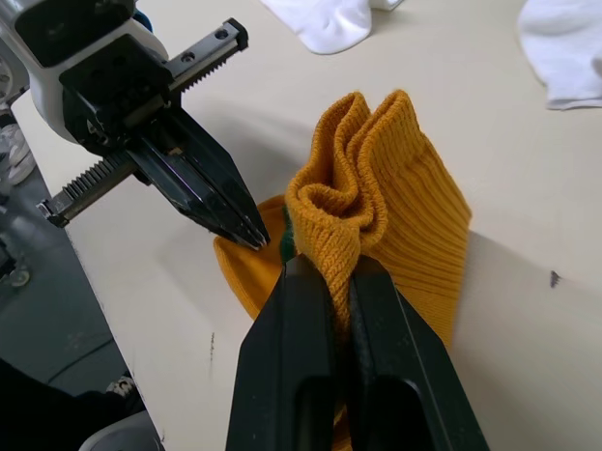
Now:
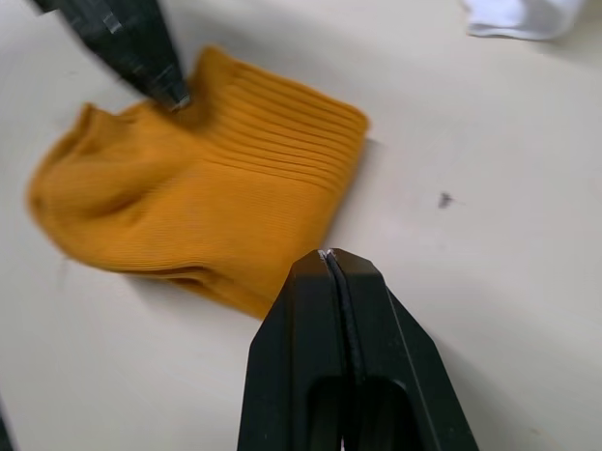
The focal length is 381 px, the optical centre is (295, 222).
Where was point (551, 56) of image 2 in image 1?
out of view
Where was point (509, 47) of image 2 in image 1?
[594, 118]
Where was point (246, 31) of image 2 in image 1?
hidden
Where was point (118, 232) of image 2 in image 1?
hidden
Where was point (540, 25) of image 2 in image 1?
out of view
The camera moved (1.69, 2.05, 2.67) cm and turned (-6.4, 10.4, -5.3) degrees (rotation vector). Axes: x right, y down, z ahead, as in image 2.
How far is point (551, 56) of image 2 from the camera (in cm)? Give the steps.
Same point in image 1: out of view, so can't triangulate
Estimated depth ≈ 16.5 cm
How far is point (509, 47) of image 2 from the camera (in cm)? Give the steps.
Same point in image 1: (594, 118)
Lens distortion: small
Without the rotation = (594, 118) rotated by (6.4, -10.4, 5.3) degrees = (511, 109)
Disparity in y = 109 - 47 = 62 px
Pixels from centre = 109 - 222 = -113 px
Depth = (focal length * move down - pixels from centre * move ahead) / disparity = (381 * 2.05 - (-113) * 2.67) / 62 = (781.05 - (-301.71)) / 62 = 1082.76 / 62 = 17.5 cm
